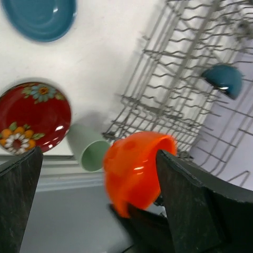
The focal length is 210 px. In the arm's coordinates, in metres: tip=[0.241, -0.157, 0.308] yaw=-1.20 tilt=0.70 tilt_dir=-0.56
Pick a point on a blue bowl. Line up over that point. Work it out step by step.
Blue bowl: pixel (39, 16)
Going straight down, the gripper lands at: (11, 72)
Error right in the picture ≈ 0.061 m
Error up in the picture ≈ 0.091 m
Picture right, in the arm's axes = (cos(yaw), sin(yaw)) = (cos(-1.20), sin(-1.20)) = (0.362, -0.932)
Picture up, in the arm's axes = (-sin(yaw), cos(yaw)) = (0.932, 0.362)
Move = error right × picture right + error up × picture up = 0.061 × (0.362, -0.932) + 0.091 × (0.932, 0.362) = (0.107, -0.024) m
Goal = tip + move = (0.241, -0.157) + (0.107, -0.024) = (0.348, -0.181) m
Length of the move = √(0.107² + (-0.024)²) = 0.110 m
Already lined up (within 0.02 m)? 0.110 ≥ 0.02, so no
